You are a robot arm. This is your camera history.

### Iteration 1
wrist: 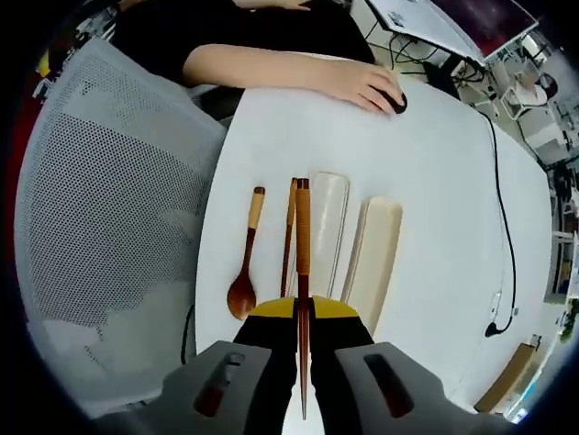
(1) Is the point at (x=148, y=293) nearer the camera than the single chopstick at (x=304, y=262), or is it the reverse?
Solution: single chopstick at (x=304, y=262)

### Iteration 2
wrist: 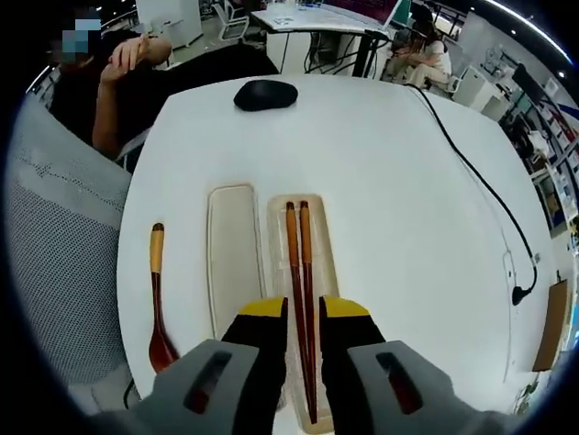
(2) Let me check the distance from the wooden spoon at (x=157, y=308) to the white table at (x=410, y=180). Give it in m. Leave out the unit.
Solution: 0.34

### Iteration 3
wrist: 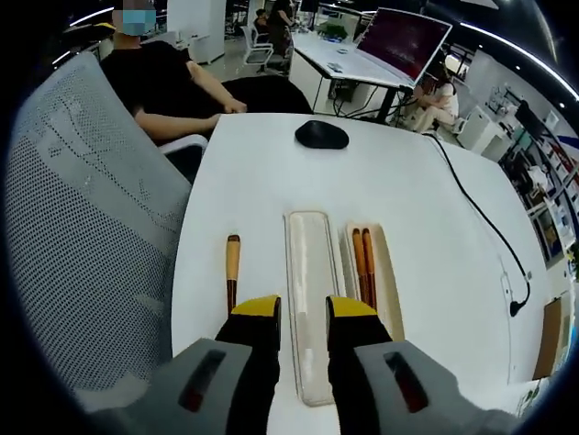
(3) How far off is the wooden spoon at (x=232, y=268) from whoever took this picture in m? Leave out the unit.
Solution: 0.20
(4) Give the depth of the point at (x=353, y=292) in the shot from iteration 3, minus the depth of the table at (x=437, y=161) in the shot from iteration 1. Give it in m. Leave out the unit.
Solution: -0.05
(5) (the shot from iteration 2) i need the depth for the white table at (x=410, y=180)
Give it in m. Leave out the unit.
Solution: 0.22
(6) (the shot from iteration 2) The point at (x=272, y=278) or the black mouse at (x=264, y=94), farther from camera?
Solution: black mouse at (x=264, y=94)
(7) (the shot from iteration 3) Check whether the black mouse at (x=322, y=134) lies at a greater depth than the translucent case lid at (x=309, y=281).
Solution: Yep
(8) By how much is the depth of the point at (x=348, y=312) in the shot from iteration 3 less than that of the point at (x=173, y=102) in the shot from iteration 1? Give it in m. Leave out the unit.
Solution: 0.10
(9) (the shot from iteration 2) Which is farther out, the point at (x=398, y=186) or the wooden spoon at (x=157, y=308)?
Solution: point at (x=398, y=186)
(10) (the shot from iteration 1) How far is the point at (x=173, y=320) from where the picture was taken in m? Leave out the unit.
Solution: 0.25
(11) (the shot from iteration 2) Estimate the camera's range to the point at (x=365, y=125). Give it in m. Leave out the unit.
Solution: 0.26
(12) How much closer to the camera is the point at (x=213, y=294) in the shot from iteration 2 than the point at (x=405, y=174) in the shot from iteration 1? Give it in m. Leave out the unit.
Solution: 0.09
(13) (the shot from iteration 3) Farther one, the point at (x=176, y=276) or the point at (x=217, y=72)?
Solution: point at (x=217, y=72)
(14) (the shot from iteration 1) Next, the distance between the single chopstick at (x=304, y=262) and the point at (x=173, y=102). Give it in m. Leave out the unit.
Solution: 0.24
